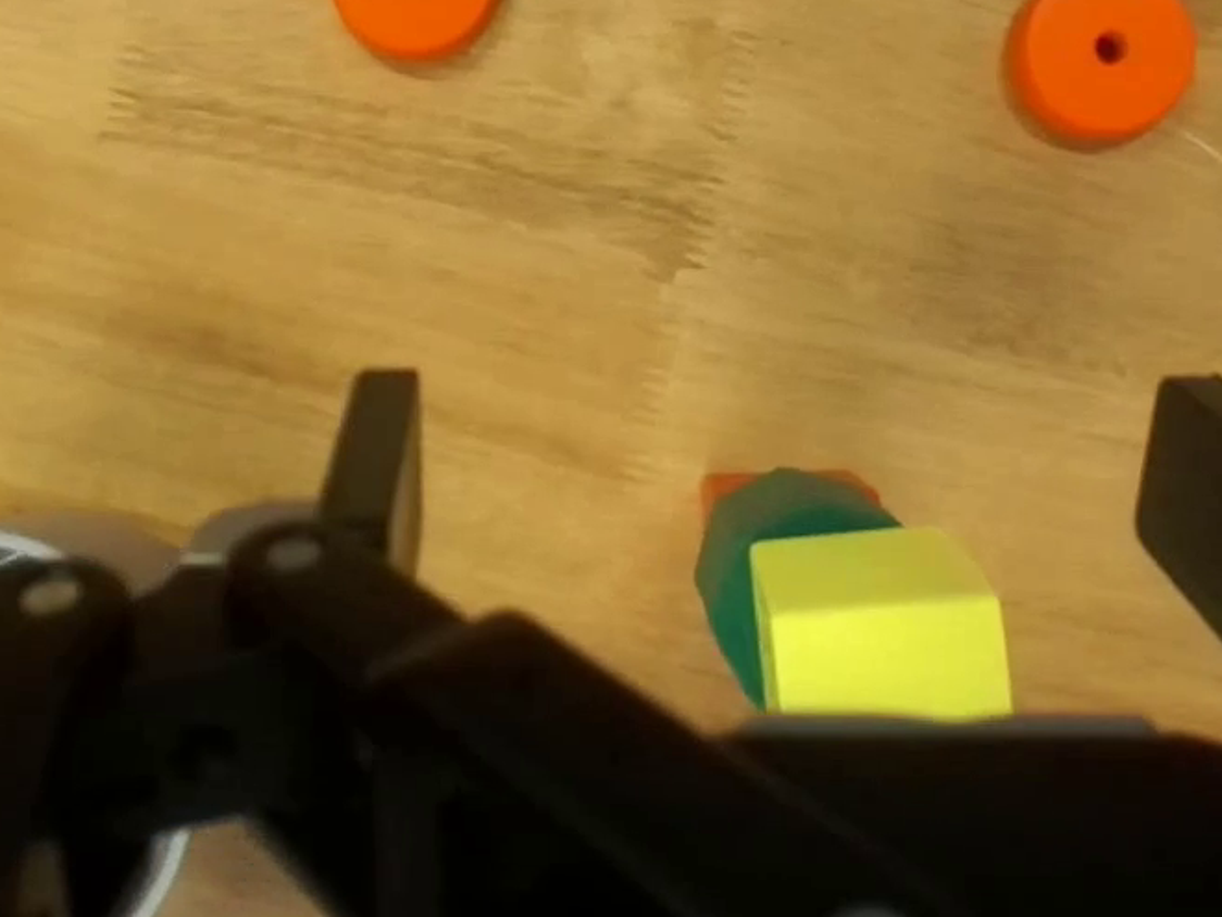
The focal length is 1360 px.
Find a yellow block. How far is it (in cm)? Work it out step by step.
Location: (878, 604)
Edges: (760, 640), (1001, 616)
Size in pixels = √((1001 − 760)² + (640 − 616)²) = 242 px
Real size ≈ 3.5 cm
Depth = focal length × real size / size in pixels = 1360 × 3.5 / 242 = 19.7 cm
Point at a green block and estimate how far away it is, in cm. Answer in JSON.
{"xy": [787, 502], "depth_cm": 23.9}
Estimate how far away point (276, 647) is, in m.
0.106
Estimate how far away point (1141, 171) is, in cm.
29.3
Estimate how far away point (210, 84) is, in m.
0.300
